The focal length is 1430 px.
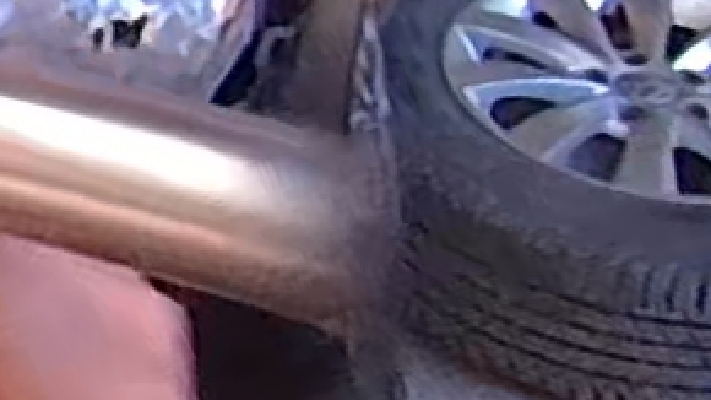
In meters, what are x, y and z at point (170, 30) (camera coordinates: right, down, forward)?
(-0.057, -0.052, 0.435)

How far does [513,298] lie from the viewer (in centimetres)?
134.7

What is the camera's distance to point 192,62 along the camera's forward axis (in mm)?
450

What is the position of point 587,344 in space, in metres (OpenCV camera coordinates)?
(0.212, 0.133, 1.370)

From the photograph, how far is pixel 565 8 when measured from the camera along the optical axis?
5.487ft

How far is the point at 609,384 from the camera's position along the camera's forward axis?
4.591 ft

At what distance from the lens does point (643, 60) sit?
5.315 feet

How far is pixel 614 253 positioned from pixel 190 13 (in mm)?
909

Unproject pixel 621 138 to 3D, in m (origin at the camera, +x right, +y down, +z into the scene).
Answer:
(0.267, -0.063, 1.494)

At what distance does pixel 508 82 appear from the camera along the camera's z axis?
1.582m

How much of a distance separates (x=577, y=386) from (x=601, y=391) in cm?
2.4

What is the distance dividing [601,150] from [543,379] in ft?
0.789

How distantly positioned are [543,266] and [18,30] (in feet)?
3.277

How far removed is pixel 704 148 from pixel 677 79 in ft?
0.390

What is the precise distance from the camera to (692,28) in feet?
5.470

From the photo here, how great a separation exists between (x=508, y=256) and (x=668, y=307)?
0.145 m

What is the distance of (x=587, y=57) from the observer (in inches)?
64.18

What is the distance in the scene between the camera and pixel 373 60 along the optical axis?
146.9cm
